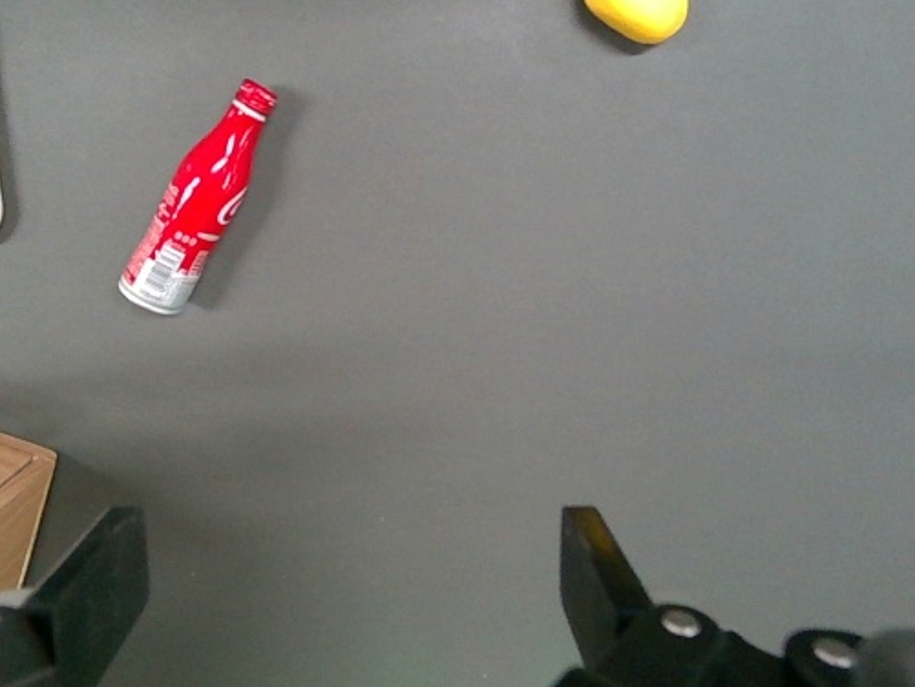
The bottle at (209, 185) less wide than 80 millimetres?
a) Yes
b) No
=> a
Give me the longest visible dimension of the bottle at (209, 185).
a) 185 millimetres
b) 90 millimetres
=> a
